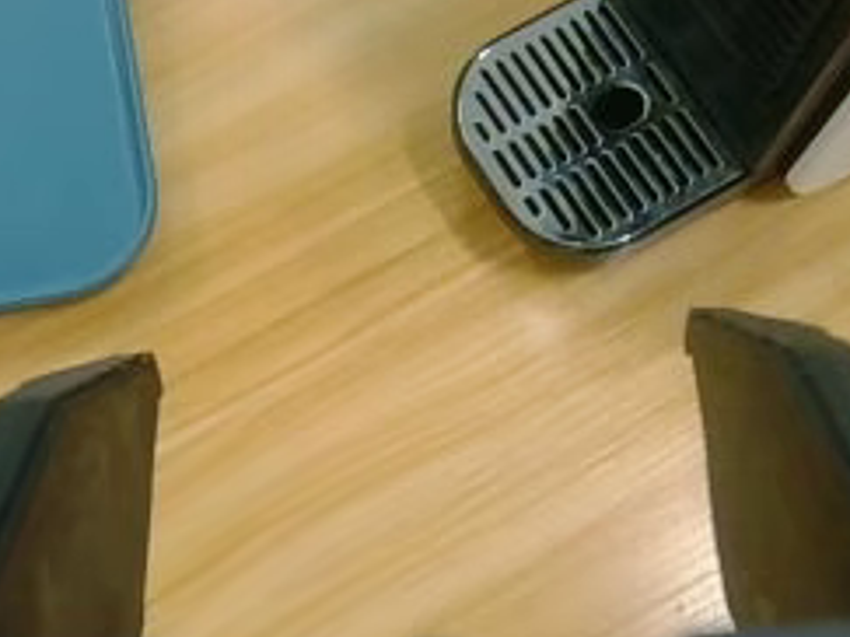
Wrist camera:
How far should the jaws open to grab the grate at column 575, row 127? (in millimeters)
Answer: 69 millimeters
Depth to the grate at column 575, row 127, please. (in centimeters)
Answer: Looks like 33.9 centimeters.
